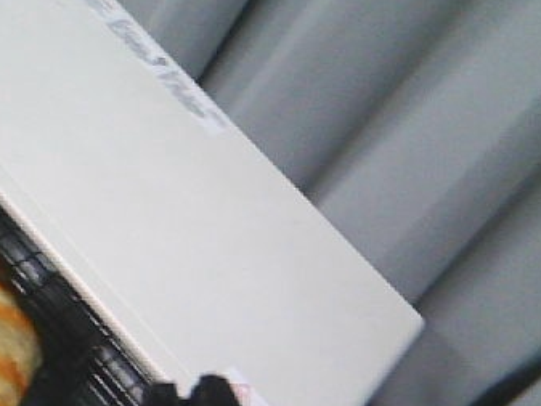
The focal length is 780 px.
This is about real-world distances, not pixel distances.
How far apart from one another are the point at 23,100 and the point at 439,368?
18.57 inches

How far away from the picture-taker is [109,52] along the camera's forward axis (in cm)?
51.2

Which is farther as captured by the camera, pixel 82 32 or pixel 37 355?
pixel 82 32

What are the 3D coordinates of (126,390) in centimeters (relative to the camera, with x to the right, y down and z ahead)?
(-10.4, 13.5, 55.4)

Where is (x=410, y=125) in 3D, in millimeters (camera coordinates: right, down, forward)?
(112, -62, 652)

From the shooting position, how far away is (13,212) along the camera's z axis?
1.249ft

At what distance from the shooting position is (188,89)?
0.538 meters

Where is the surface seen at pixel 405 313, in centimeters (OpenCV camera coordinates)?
(8.6, 7.1, 51.3)

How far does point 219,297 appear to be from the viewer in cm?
42.1

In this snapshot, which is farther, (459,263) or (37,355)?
(459,263)

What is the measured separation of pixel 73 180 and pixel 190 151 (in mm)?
98

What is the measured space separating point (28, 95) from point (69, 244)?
104mm

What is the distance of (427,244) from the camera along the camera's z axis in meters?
0.663

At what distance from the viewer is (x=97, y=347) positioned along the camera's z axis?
563 mm

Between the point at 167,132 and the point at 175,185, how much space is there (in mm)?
45

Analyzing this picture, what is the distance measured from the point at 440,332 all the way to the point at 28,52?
45.1cm

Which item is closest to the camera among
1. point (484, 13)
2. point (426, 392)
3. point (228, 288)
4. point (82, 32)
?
point (228, 288)

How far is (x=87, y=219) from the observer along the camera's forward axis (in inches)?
15.81

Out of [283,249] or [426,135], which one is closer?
[283,249]

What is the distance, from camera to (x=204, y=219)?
1.501 feet

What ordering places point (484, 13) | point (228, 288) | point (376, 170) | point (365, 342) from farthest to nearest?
point (376, 170) → point (484, 13) → point (365, 342) → point (228, 288)

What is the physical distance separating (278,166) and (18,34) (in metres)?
0.300

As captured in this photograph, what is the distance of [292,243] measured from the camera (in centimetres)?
49.2
